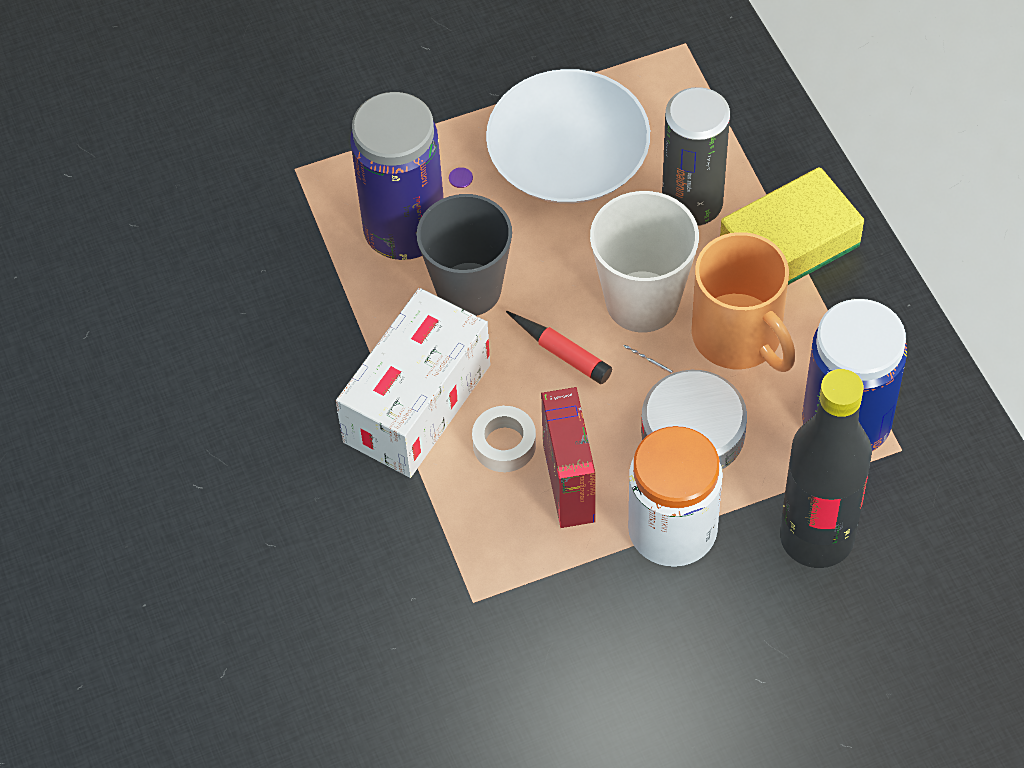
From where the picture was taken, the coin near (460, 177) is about 2.15 meters away.
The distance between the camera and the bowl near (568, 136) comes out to 2.16 meters.
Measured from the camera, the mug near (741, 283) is 2.06 meters away.
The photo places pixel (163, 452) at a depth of 2.02 meters.
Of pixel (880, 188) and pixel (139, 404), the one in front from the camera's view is pixel (139, 404).
